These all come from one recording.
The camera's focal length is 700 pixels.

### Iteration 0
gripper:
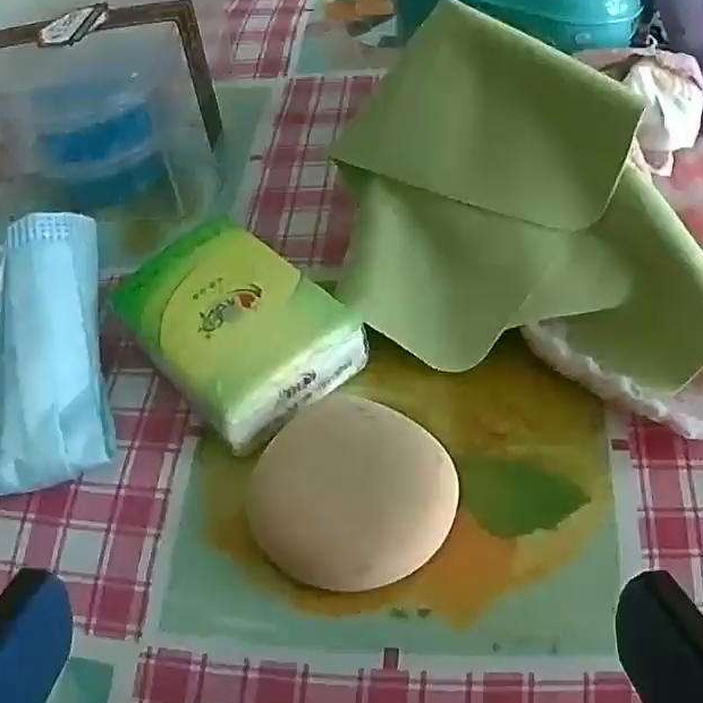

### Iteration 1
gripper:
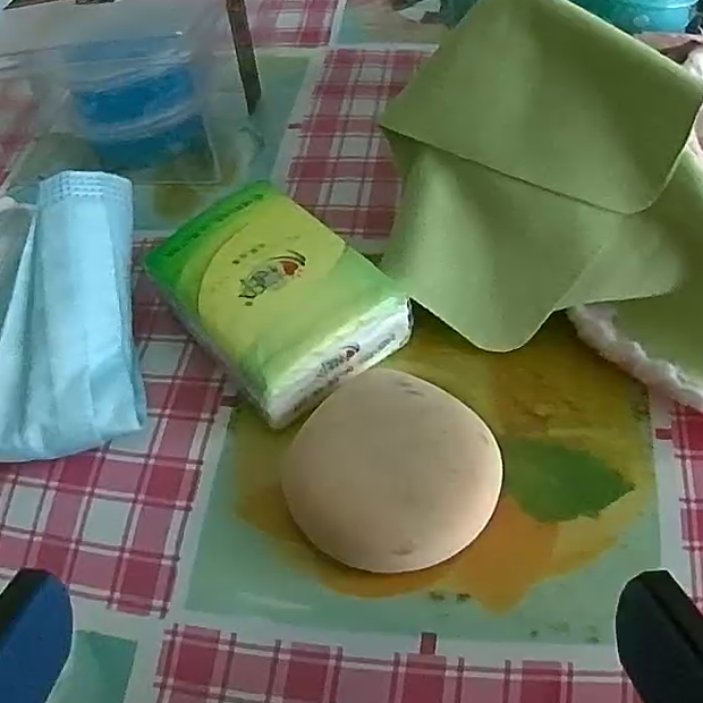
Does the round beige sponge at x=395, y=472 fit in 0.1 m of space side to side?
Yes.
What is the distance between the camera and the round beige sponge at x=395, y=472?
Approximately 0.156 m.
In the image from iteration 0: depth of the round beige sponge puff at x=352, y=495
Approximately 0.161 m.
